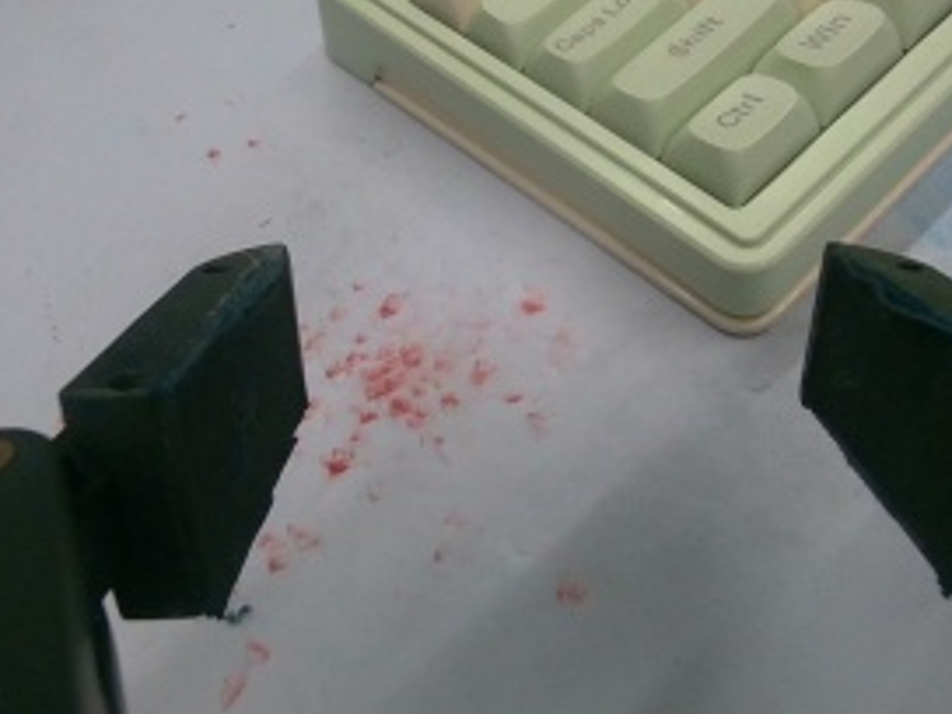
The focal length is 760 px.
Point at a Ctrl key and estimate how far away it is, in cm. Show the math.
Location: (743, 138)
Edges: (697, 184), (794, 87)
Size in the image = sqrt((794 - 697)^2 + (184 - 87)^2) = 137 px
Real size ≈ 2.3 cm
Depth = focal length * real size / size in the image = 760 * 2.3 / 137 = 12.8 cm
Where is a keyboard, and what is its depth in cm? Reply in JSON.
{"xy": [712, 78], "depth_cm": 13.9}
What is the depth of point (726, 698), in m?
0.11
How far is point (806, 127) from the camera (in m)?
0.13
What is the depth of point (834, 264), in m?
0.10
